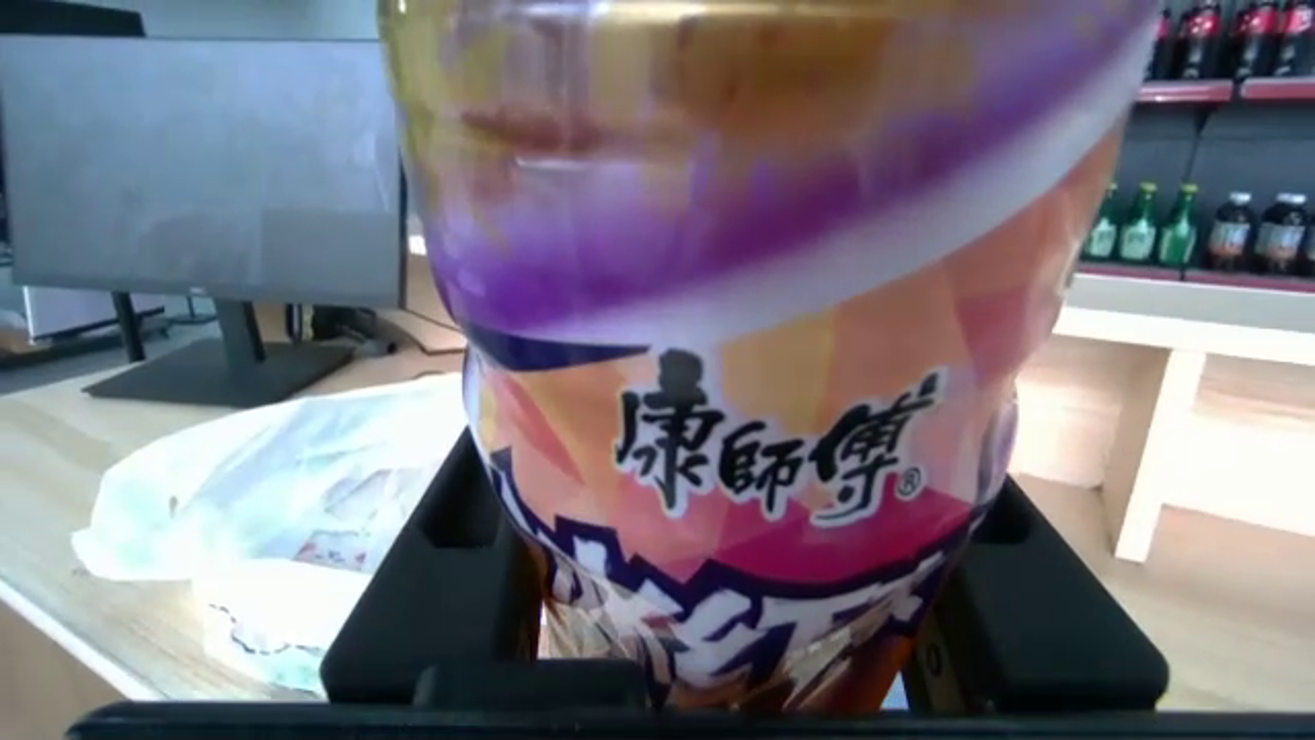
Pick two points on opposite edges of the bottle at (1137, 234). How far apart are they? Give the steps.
Real size ≈ 20.1 cm
Edge pixels: (1133, 262), (1145, 183)
Size in the image = √((1145 - 1133)² + (262 - 183)²) = 80 px
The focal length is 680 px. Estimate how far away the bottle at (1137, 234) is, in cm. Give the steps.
Depth = focal length × real size / size in the image = 680 × 20.1 / 80 = 170.9 cm
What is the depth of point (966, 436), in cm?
6.6
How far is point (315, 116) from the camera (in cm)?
71.0
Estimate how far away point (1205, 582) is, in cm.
44.9
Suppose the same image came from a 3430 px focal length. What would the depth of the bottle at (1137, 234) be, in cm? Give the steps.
Depth = focal length × real size / size in the image = 3430 × 20.1 / 80 = 861.8 cm
